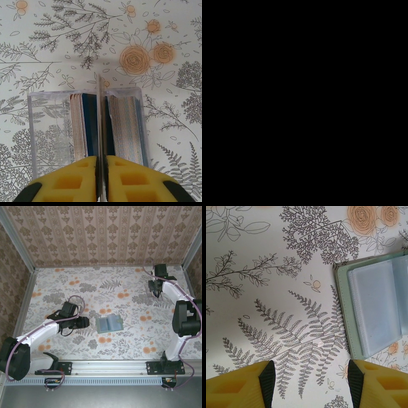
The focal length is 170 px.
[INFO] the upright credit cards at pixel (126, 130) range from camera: 6 inches
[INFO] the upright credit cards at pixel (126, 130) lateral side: right
